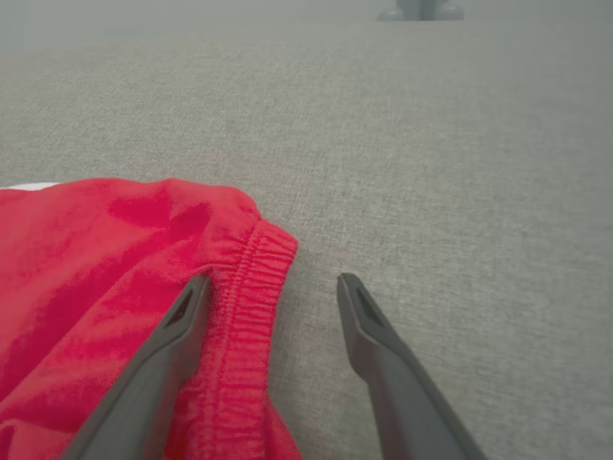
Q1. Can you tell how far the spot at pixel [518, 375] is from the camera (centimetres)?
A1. Looks like 9.8 centimetres.

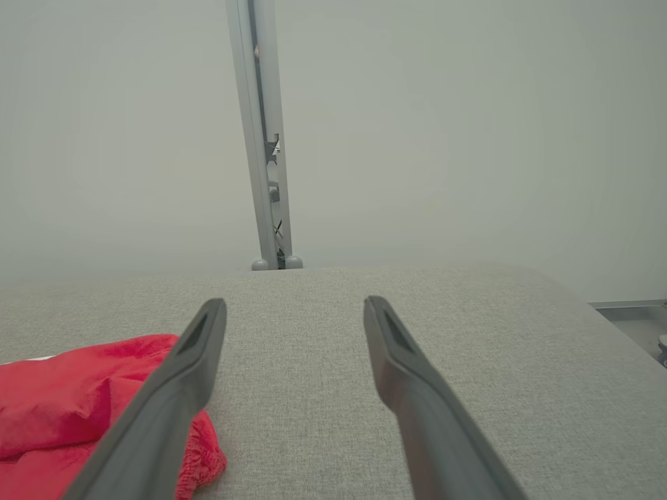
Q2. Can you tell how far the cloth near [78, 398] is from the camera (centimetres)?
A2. Looks like 17.7 centimetres.

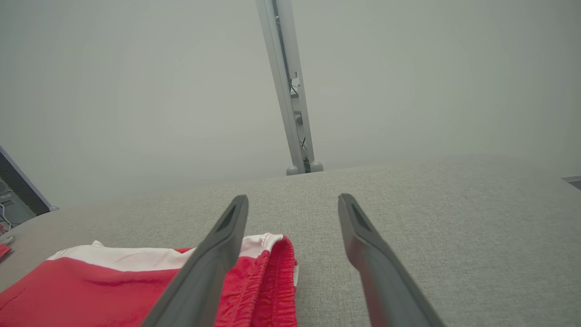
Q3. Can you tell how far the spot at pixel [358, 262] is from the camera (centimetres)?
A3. Looks like 7.9 centimetres.

